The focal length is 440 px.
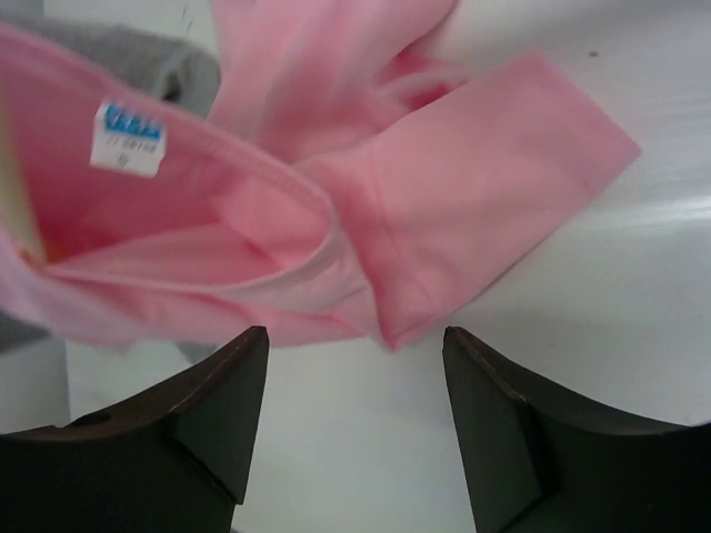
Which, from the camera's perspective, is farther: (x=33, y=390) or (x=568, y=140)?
(x=33, y=390)

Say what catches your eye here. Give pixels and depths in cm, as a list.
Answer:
- t-shirt [478,189]: 23.0 cm
- label [131,136]: 17.5 cm

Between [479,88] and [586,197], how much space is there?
0.247ft

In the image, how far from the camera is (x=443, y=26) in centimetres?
24.7

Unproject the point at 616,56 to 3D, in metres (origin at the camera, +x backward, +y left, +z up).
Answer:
(-0.197, -0.115, 0.098)

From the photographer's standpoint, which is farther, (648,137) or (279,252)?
(279,252)

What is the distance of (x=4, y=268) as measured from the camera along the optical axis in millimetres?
168

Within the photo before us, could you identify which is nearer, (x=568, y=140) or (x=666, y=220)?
(x=666, y=220)

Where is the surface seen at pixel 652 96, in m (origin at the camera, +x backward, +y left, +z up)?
(-0.189, -0.127, 0.077)

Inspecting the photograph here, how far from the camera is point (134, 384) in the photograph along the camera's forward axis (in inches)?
19.64

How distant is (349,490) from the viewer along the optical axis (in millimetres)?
308

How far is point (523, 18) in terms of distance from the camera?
0.220 m

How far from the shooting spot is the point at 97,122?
170mm

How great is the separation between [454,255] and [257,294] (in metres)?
0.108

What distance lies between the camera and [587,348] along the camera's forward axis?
0.211 meters

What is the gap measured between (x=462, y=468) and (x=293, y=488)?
155mm

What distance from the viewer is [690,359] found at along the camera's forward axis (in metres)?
0.186

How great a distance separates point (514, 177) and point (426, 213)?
4.9cm
